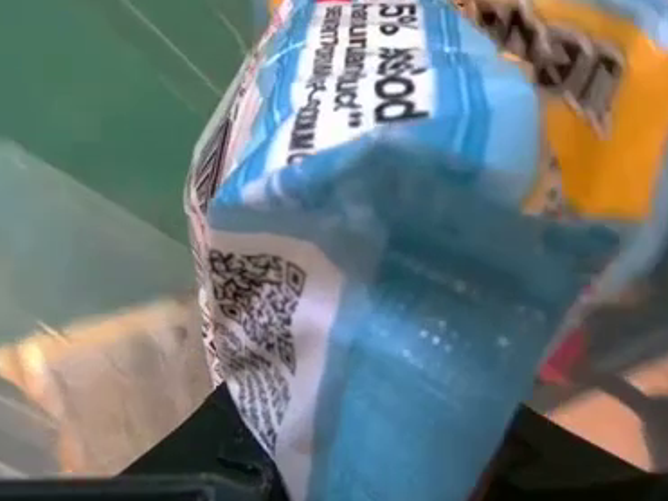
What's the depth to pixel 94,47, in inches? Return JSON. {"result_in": 8}
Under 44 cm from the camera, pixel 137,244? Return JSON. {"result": true}
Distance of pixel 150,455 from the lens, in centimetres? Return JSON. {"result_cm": 6}
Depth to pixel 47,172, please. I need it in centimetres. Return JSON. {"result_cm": 26}
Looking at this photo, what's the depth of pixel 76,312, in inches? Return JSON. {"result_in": 11}
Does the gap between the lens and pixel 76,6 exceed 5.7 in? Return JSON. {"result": true}
